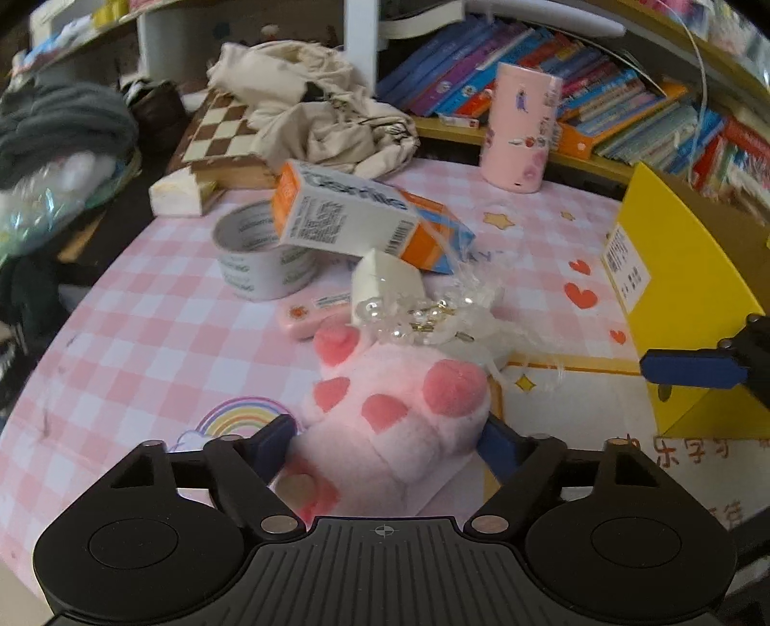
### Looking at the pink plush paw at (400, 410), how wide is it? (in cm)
1.3

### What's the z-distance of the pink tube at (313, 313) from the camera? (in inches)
8.8

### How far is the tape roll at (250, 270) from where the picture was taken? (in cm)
23.6

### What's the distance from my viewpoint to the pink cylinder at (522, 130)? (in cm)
34.8

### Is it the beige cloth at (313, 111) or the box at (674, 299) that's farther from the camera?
beige cloth

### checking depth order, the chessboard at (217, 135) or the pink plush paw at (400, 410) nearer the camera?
pink plush paw

